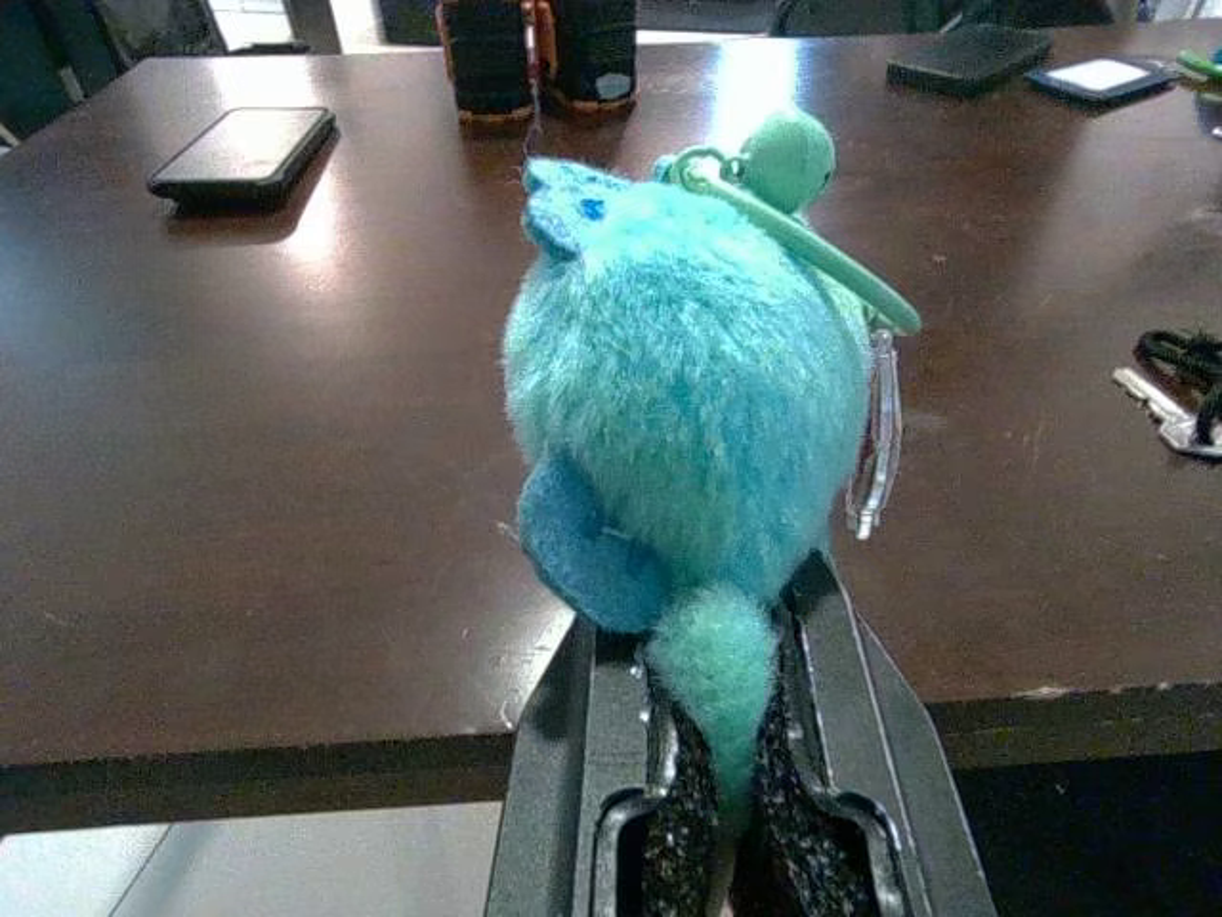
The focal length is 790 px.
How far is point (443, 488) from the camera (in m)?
0.265
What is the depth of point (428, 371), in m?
0.318
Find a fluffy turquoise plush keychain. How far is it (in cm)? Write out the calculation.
Pixel: (690, 329)
Edge pixels: (519, 438), (844, 480)
Span in the image = √((844 − 519)² + (480 − 438)²) = 328 px
True span ≈ 3.3 cm
Distance = focal length × true span / span in the image = 790 × 3.3 / 328 = 7.9 cm
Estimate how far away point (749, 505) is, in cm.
7.3
